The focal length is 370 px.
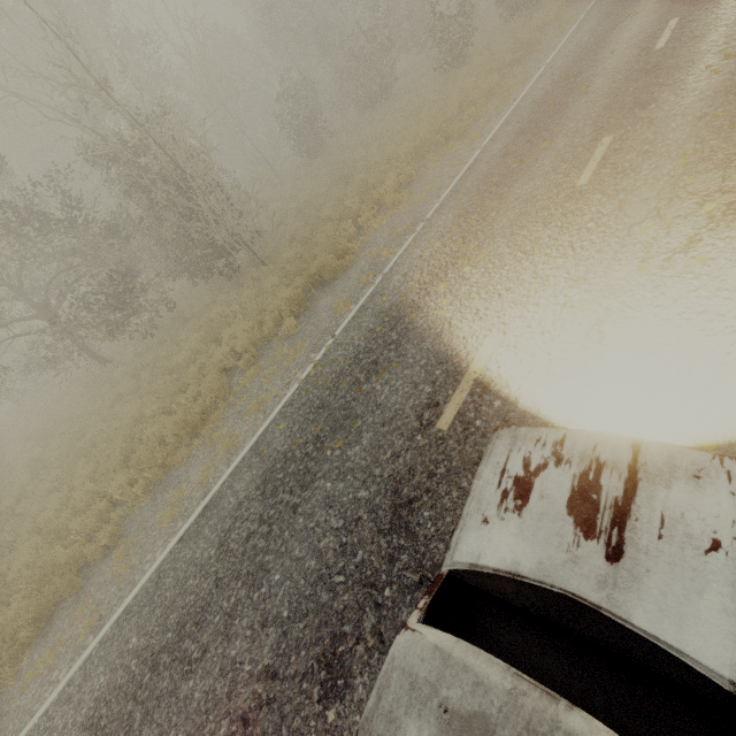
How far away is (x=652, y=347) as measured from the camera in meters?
3.73

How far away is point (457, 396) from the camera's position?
4656 millimetres

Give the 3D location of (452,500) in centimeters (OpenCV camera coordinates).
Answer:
(87, 137, 379)

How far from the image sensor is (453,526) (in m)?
3.62

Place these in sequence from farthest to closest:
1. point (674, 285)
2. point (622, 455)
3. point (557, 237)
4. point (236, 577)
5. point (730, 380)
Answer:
point (557, 237) → point (236, 577) → point (674, 285) → point (730, 380) → point (622, 455)

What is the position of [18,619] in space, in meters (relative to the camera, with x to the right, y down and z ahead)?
(-6.56, 4.73, 6.92)

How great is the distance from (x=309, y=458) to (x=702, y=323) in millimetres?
4877

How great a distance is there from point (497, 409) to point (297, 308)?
271 inches

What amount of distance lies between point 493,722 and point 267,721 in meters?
2.93

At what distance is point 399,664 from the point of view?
73.3 inches

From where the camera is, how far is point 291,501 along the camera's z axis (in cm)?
506

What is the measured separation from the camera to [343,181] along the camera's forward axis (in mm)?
15859

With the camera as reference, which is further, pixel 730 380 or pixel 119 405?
pixel 119 405

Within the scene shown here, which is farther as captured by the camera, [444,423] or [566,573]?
[444,423]

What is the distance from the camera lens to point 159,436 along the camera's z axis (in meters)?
9.19

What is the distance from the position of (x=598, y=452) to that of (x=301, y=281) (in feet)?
31.2

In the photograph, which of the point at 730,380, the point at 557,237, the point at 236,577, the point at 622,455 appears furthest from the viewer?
the point at 557,237

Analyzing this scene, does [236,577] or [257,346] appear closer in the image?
[236,577]

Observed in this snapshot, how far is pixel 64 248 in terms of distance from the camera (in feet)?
43.0

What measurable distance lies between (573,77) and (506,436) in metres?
11.3

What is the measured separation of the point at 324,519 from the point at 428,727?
304 cm

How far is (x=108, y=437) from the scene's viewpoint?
1070 centimetres

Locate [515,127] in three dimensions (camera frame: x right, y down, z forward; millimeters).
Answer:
(3868, -6306, 9633)
